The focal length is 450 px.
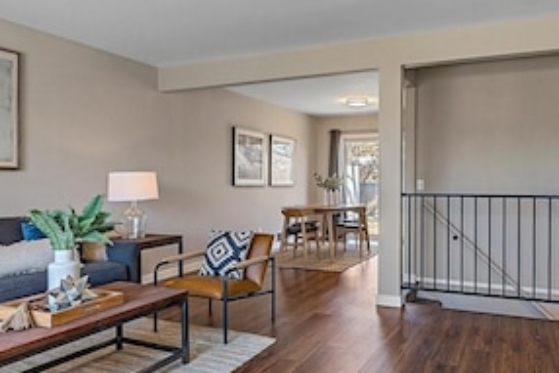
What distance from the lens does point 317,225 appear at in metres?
6.95

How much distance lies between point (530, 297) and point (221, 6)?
3.97 meters

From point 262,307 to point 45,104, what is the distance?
2704 millimetres

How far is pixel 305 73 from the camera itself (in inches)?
181

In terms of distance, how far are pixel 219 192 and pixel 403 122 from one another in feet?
10.7

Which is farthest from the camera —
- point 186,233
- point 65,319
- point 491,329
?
point 186,233

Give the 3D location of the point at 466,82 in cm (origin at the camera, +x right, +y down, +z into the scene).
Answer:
(217, -118, 489)

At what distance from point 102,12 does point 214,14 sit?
886 millimetres

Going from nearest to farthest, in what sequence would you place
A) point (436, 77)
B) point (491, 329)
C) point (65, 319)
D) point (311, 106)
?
point (65, 319) < point (491, 329) < point (436, 77) < point (311, 106)

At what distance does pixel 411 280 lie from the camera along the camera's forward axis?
5.07m

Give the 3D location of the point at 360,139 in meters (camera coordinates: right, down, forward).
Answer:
(1.71, -0.93, 8.86)

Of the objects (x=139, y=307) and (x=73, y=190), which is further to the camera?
(x=73, y=190)

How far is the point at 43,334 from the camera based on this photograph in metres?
2.24

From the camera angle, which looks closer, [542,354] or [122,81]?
[542,354]

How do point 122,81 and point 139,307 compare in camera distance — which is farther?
point 122,81

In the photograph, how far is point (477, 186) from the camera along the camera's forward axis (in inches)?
190

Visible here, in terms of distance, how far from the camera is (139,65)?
5449 millimetres

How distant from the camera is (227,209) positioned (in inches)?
268

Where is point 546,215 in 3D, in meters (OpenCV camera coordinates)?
(2.88, 0.31, 4.43)

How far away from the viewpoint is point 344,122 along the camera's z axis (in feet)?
29.2

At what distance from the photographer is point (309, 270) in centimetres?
581

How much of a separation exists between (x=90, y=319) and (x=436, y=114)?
13.5 feet

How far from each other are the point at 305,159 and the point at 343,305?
16.5ft
